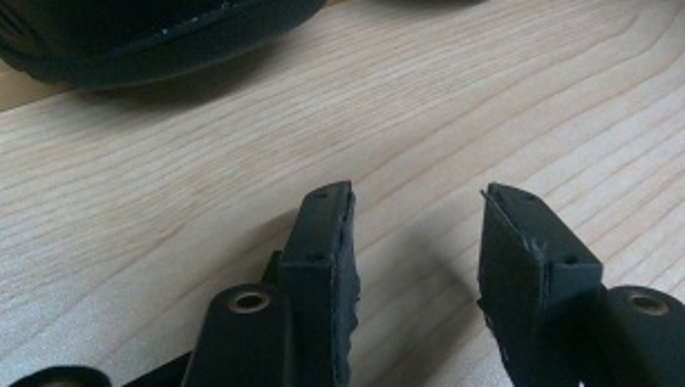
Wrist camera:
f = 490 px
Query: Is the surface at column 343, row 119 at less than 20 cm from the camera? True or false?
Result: true
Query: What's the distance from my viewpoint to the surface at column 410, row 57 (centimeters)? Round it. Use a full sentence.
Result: In this image, the depth of the surface at column 410, row 57 is roughly 14 cm.
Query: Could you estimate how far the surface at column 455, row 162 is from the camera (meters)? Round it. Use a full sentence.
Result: Looking through the camera, the surface at column 455, row 162 is about 0.13 m away.
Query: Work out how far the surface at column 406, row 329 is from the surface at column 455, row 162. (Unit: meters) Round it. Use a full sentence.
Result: The Euclidean distance from the surface at column 406, row 329 to the surface at column 455, row 162 measures 0.05 m.
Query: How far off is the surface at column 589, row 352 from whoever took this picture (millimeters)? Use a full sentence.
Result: The range from the camera to the surface at column 589, row 352 is 69 mm.
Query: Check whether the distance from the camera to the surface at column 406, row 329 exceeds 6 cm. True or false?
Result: true
